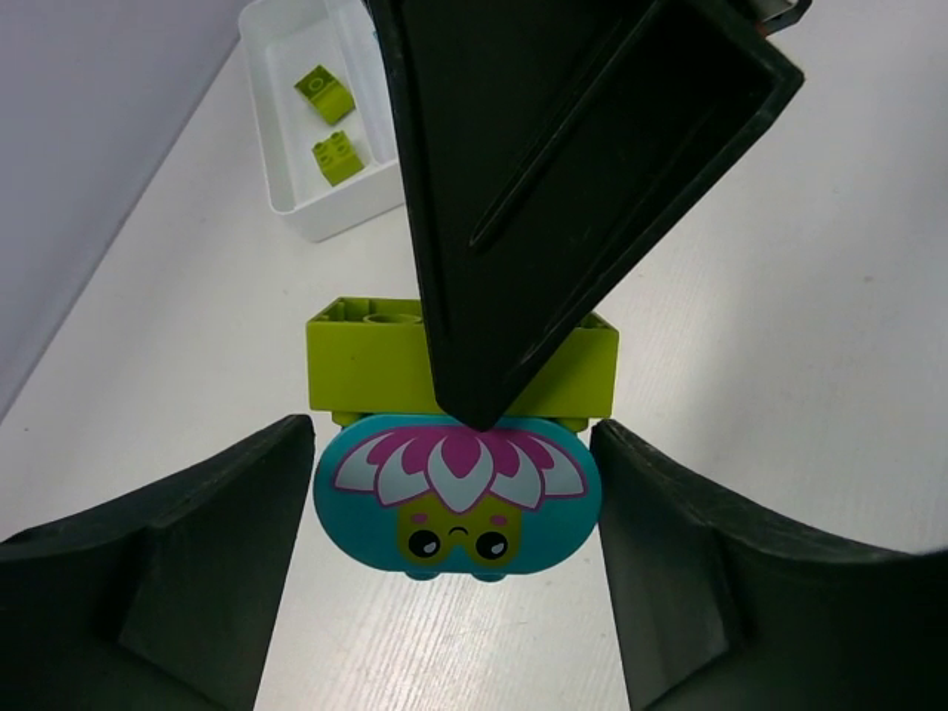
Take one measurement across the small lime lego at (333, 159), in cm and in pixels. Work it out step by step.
Physical size ~ 3.0 cm
Opposite edges: (321, 167), (352, 148)
Size in the image = sqrt((352 - 321)**2 + (167 - 148)**2) = 36 px
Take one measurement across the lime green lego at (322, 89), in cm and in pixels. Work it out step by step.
Physical size ~ 5.0 cm
Opposite edges: (308, 74), (345, 114)
Size in the image = sqrt((345 - 308)**2 + (114 - 74)**2) = 54 px
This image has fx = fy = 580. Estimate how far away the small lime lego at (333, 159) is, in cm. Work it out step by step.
Depth = focal length * physical size / size in the image = 580 * 3.0 / 36 = 48.3 cm
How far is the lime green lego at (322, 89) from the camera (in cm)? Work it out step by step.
Depth = focal length * physical size / size in the image = 580 * 5.0 / 54 = 53.7 cm
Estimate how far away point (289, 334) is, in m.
0.443
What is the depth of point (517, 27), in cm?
8.9
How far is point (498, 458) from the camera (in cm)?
12.0
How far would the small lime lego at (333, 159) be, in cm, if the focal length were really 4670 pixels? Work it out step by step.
Depth = focal length * physical size / size in the image = 4670 * 3.0 / 36 = 389.2 cm
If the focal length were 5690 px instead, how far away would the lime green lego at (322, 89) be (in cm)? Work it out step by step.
Depth = focal length * physical size / size in the image = 5690 * 5.0 / 54 = 526.9 cm
